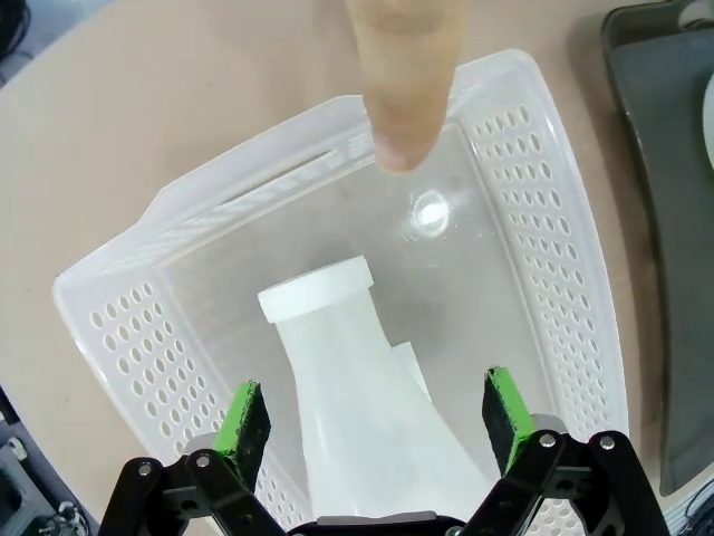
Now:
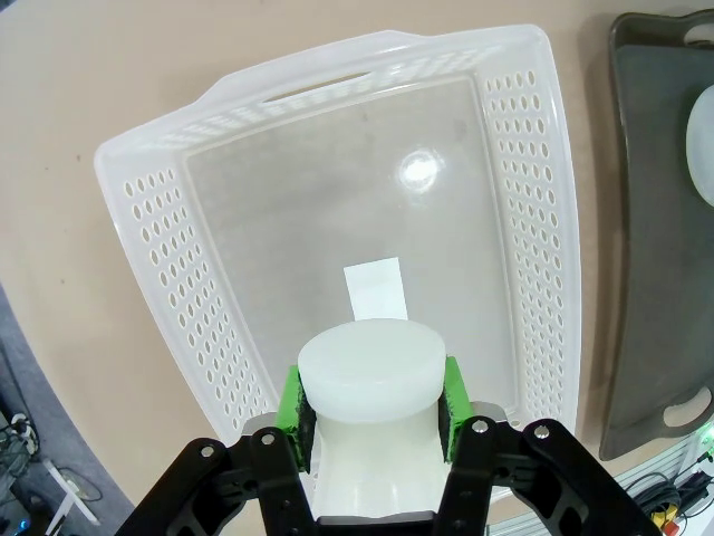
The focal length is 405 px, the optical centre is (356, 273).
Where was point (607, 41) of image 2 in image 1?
[600, 48]
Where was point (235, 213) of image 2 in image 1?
[224, 320]
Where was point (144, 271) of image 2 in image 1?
[128, 406]
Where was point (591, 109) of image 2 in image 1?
[598, 129]
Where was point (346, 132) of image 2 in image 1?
[327, 213]
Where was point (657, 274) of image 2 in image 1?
[697, 292]
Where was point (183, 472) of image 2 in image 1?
on the gripper
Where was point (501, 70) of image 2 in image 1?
[488, 110]
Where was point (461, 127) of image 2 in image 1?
[456, 183]
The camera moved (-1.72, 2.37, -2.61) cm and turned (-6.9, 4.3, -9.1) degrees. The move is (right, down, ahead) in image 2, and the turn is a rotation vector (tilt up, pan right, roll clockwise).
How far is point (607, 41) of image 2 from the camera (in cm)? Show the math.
Same point in image 1: (600, 48)
Lens distortion: too large to triangulate
Estimated depth: about 20.7 cm
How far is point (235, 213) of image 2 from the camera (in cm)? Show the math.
Same point in image 1: (224, 320)
Lens distortion: small
With the camera's turn undone = (224, 320) rotated by (6.9, -4.3, 9.1) degrees = (188, 247)
Disparity in x = 188 - 235 = -47 px
Pixels from centre = 188 - 356 = -168 px
Depth = (focal length * move right - pixels from centre * move ahead) / disparity = (405 * (-1.72) - (-168) * (-2.61)) / (-47) = (-696.6 - 438.48) / (-47) = -1135.08 / (-47) = 24.2 cm
